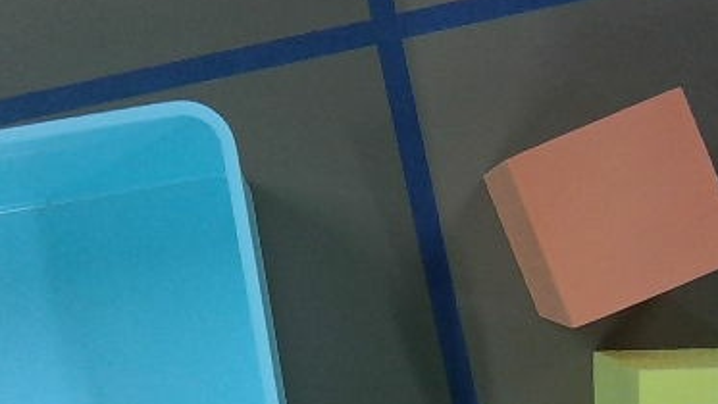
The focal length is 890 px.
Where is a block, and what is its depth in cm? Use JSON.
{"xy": [613, 210], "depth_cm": 29.9}
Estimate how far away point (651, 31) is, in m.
0.35
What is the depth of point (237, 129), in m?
0.36
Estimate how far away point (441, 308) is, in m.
0.36
